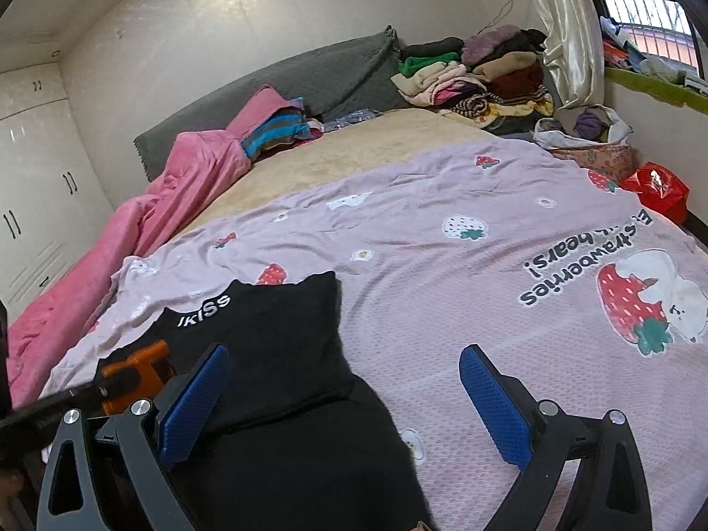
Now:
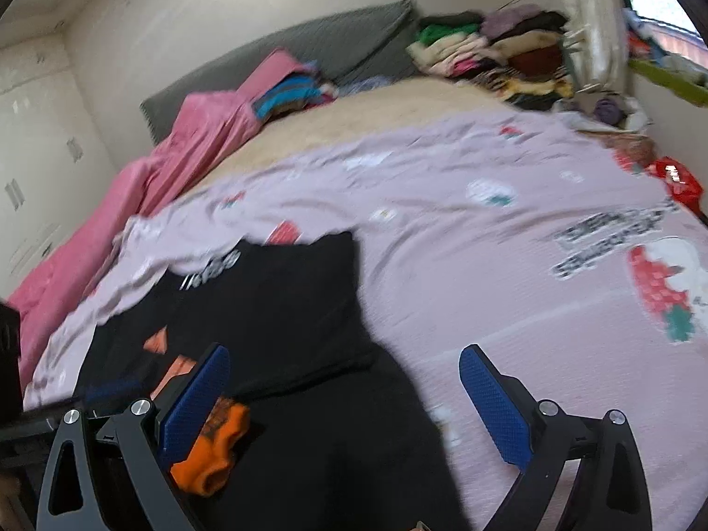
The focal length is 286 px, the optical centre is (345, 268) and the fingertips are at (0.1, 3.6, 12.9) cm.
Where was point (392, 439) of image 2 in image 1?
[366, 457]
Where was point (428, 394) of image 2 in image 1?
[399, 419]
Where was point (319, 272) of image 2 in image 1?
[303, 312]
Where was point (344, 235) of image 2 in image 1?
[327, 274]
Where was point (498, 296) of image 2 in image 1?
[467, 327]
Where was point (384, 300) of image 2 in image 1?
[361, 336]
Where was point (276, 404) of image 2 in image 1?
[264, 431]
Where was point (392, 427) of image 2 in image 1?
[367, 447]
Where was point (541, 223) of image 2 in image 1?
[512, 253]
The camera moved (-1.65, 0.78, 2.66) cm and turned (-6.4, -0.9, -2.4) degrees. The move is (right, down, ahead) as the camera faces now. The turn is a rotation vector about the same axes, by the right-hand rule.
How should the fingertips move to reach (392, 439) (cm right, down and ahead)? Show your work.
Match in image 1: (366, 457)
Lens distortion: too large to triangulate
Depth by eye ≈ 14.4 cm
Right of the camera ≈ 2.8 cm
Down from the camera ≈ 10.0 cm
From the fingertips = (right, down, depth) - fingertips = (2.8, 10.0, 14.4) - (0.1, 3.6, 12.9) = (2.7, 6.4, 1.5) cm
Between the fingers? no
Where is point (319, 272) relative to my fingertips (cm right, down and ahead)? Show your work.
Match in image 1: (303, 312)
Lens distortion: too large to triangulate
Depth by eye ≈ 28.1 cm
Right of the camera = (x - centre x) × depth / focal length = (319 - 345) × 28.1 / 286 = -2.6 cm
Down from the camera = (y - centre y) × depth / focal length = (272 - 268) × 28.1 / 286 = 0.4 cm
From the fingertips = (right, down, depth) - fingertips = (-2.6, 0.4, 28.1) - (0.1, 3.6, 12.9) = (-2.7, -3.2, 15.2) cm
Between the fingers? no
